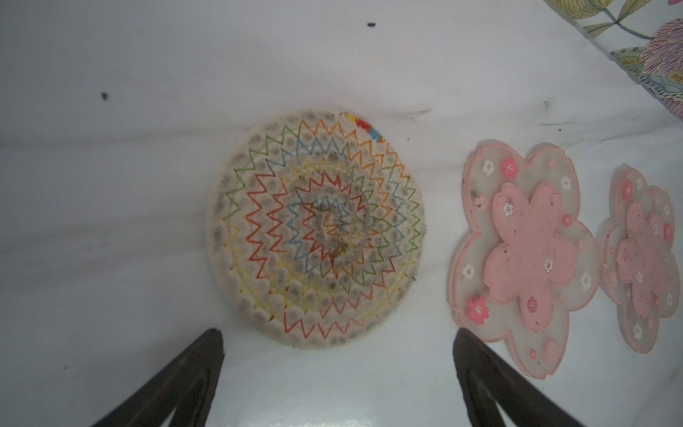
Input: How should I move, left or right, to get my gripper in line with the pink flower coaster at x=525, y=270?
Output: right
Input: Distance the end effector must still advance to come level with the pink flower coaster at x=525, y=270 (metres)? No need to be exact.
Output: 0.07 m
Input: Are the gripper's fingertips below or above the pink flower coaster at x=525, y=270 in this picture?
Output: below
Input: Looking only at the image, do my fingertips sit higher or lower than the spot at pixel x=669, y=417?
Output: higher
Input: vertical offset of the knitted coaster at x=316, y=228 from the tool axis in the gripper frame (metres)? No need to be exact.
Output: 0.03 m up
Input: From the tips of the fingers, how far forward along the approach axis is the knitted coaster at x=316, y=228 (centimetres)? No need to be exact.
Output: 4 cm
